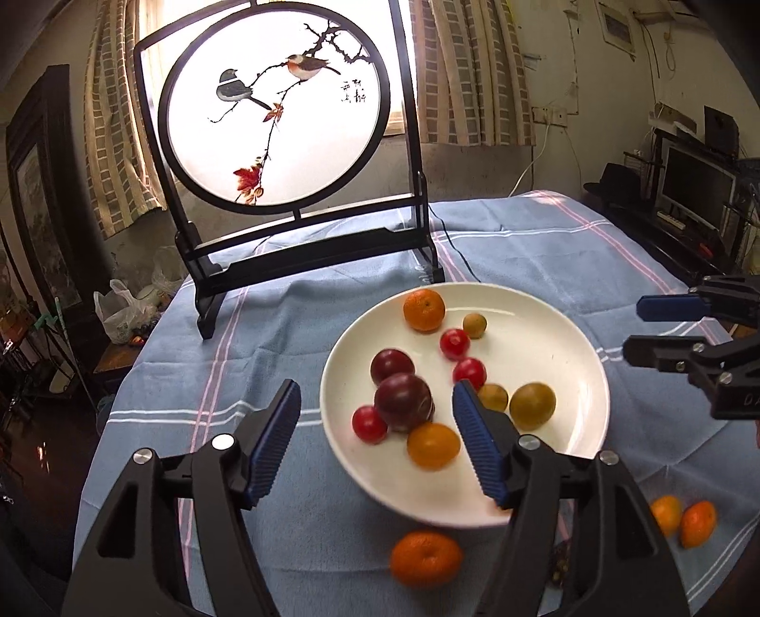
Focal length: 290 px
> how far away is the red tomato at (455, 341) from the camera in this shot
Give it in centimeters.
26.3 centimeters
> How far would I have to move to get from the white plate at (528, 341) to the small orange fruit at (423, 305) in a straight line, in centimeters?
12.0 centimeters
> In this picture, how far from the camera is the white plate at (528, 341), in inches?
10.9 inches
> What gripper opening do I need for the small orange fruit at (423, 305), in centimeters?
4.3 centimeters
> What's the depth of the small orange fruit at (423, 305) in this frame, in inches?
11.5 inches
